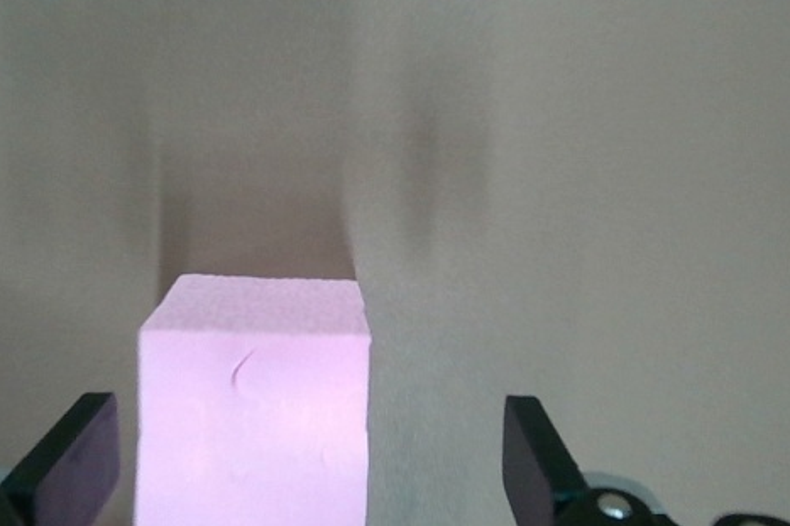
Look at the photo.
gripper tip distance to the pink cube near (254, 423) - 0.02 meters.
